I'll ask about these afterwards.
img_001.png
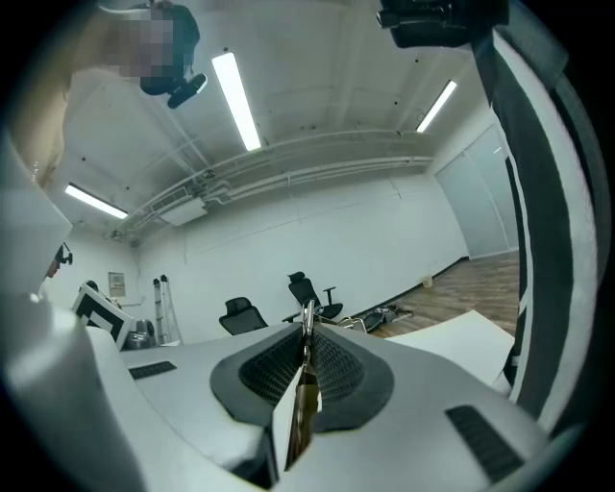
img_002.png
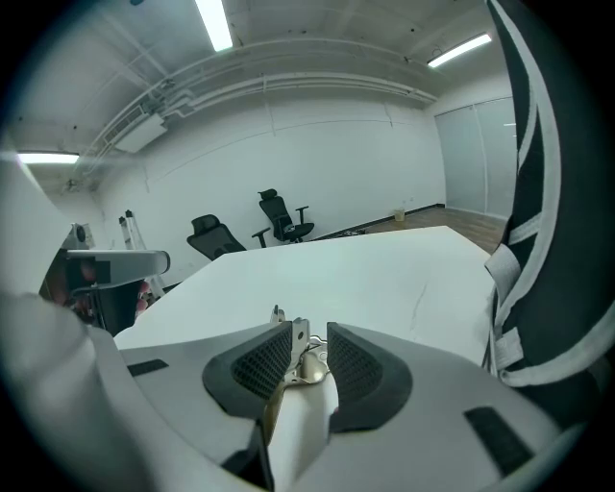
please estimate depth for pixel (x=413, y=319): The distance from the camera to pixel (x=413, y=319) comes out to 0.16 meters.
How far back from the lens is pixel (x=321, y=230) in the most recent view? Seen from the camera, pixel (x=321, y=230) in the most recent view lies at a depth of 2.61 meters.
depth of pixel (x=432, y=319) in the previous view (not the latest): The camera sees pixel (x=432, y=319) in the previous view (not the latest) at a depth of 1.37 meters.
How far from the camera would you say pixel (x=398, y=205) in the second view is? The distance between the lens and pixel (x=398, y=205) in the second view is 2.75 meters.
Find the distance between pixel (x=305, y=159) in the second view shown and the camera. The z-distance from the camera to pixel (x=305, y=159) in the second view shown is 2.15 meters.
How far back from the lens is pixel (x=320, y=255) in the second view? Pixel (x=320, y=255) in the second view sits 0.40 meters from the camera.
